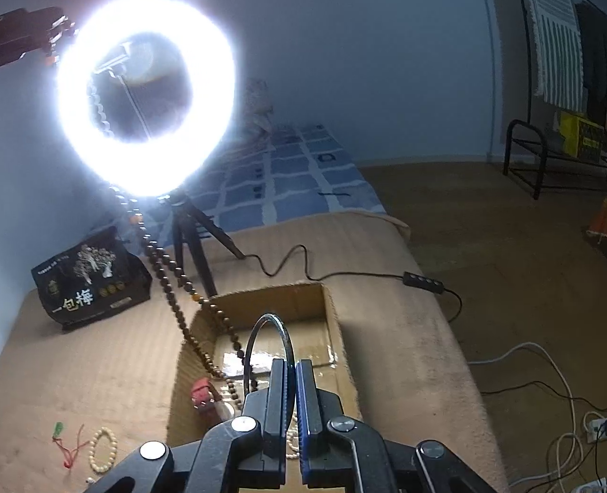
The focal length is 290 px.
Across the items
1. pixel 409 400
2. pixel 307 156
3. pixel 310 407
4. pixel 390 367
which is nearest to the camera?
pixel 310 407

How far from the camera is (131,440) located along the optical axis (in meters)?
0.259

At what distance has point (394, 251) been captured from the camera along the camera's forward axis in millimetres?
499

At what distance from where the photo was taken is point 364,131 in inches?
63.34

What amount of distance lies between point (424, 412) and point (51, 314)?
0.663m

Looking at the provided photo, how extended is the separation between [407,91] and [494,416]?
1.638 meters

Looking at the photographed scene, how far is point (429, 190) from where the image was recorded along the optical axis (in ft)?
4.580

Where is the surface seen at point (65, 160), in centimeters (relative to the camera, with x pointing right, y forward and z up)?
(-89.8, 81.2, 38.2)

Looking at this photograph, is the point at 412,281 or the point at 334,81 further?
the point at 334,81

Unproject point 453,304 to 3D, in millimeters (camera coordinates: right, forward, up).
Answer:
(457, 784, -160)

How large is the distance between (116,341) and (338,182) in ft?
2.181

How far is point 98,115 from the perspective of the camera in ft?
1.009

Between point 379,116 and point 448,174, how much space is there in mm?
518

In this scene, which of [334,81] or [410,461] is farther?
[334,81]

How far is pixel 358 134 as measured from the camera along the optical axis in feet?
5.308

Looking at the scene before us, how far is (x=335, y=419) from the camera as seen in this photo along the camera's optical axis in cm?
7.4

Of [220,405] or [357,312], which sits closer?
[220,405]

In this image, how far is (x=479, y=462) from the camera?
0.642ft

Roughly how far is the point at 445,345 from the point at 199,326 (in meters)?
0.321

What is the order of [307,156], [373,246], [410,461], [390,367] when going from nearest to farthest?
1. [410,461]
2. [390,367]
3. [373,246]
4. [307,156]

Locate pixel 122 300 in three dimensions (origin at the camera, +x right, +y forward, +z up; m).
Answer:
(-0.336, 0.461, -0.091)

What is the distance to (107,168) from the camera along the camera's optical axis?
1.125 feet

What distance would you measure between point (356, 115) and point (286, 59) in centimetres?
50.4
